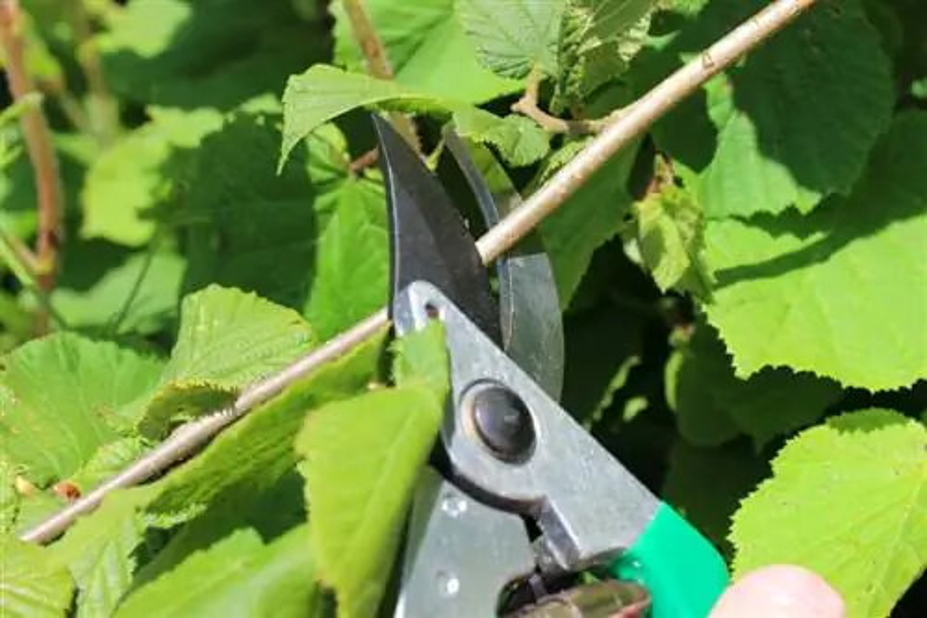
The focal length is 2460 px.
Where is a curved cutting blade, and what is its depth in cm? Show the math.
Position in the image: (520, 284)
Endpoints: (451, 130), (558, 399)
Size in pixels = √((558 - 451)² + (399 - 130)²) = 289 px
True size ≈ 5.5 cm
Distance = focal length × true size / size in pixels = 2460 × 5.5 / 289 = 46.8 cm
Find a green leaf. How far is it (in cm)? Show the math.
Position in the image: (262, 438)
Endpoints: (156, 515), (384, 334)
Size in pixels = √((384 - 156)² + (515 - 334)²) = 291 px
True size ≈ 4.8 cm
Distance = focal length × true size / size in pixels = 2460 × 4.8 / 291 = 40.6 cm
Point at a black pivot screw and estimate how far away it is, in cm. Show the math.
Position in the image: (501, 422)
Endpoints: (473, 385), (527, 457)
Size in pixels = √((527 - 473)² + (457 - 385)²) = 90 px
True size ≈ 1.6 cm
Distance = focal length × true size / size in pixels = 2460 × 1.6 / 90 = 43.7 cm
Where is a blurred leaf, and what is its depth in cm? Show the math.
Position in the image: (740, 396)
Endpoints: (668, 383), (825, 409)
Size in pixels = √((825 - 668)² + (409 - 383)²) = 159 px
True size ≈ 3.7 cm
Distance = focal length × true size / size in pixels = 2460 × 3.7 / 159 = 57.2 cm
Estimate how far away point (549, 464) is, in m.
0.435
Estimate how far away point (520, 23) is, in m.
0.514
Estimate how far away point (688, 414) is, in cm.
59.6
